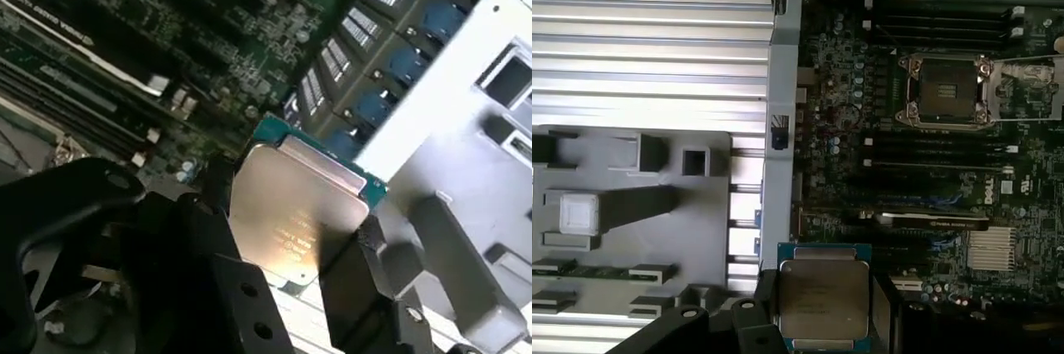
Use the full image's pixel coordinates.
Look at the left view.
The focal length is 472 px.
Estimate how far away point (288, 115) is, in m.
0.286
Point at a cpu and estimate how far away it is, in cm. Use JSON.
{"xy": [294, 216], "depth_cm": 14.6}
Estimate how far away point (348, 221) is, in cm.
14.7
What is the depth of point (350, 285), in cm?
14.0
